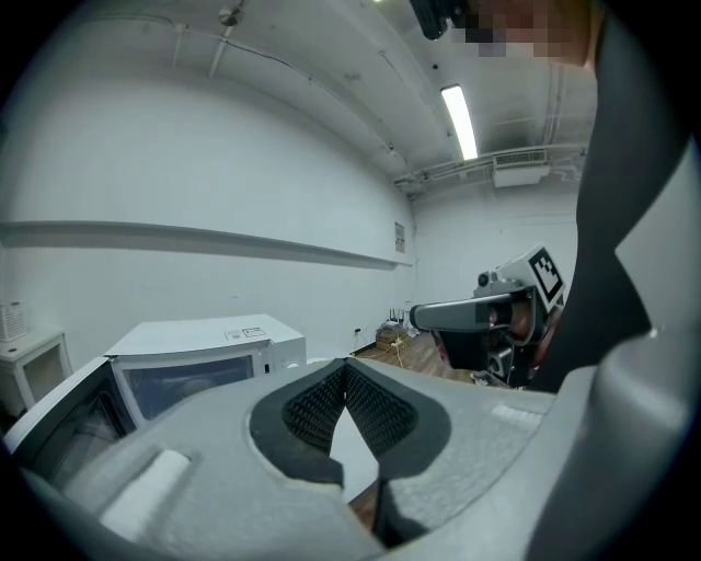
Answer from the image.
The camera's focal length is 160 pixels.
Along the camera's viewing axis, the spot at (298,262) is 162.9 cm out.
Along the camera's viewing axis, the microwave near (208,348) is 24.8 cm out.
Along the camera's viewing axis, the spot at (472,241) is 265.5 cm out.
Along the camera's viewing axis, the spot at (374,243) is 235.7 cm out.
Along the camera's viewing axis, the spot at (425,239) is 328.4 cm out.
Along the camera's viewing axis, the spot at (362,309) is 236.5 cm out.
